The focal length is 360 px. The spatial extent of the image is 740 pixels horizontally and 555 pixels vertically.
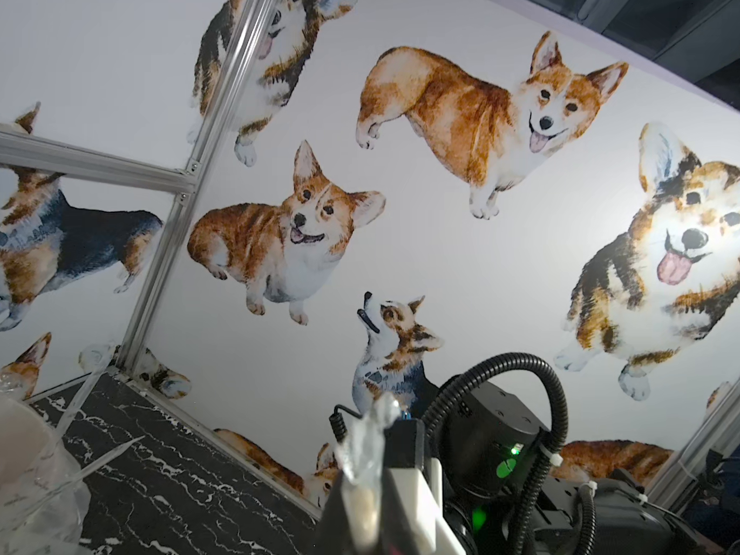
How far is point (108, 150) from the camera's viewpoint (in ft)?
1.829

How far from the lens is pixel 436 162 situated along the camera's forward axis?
26.25 inches

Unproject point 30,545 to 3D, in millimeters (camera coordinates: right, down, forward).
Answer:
(-231, 171, 238)

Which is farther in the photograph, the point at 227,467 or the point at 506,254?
the point at 227,467

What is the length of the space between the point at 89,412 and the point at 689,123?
111.0 centimetres

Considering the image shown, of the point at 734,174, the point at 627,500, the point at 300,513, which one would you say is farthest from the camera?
the point at 300,513

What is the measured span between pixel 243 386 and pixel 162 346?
0.212 meters

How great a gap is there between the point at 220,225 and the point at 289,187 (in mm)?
171

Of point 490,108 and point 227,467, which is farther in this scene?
point 227,467

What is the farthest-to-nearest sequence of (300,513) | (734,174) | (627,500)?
(300,513) → (734,174) → (627,500)

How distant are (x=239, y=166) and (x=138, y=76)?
0.727ft

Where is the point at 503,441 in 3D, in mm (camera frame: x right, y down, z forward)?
(82, 96, 225)

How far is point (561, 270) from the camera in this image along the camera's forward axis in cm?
63.5

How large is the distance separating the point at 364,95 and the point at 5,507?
2.250 ft

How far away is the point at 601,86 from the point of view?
0.604m

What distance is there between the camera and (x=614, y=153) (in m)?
0.606

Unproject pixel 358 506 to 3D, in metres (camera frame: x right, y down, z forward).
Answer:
(-0.003, 0.046, 0.076)

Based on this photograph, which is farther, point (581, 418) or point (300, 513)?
point (300, 513)

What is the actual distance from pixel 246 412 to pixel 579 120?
0.830 metres

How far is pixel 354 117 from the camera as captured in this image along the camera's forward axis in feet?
2.260

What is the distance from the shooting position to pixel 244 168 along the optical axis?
0.739 meters

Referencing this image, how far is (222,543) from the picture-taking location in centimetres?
56.4

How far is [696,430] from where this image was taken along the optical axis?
607 mm
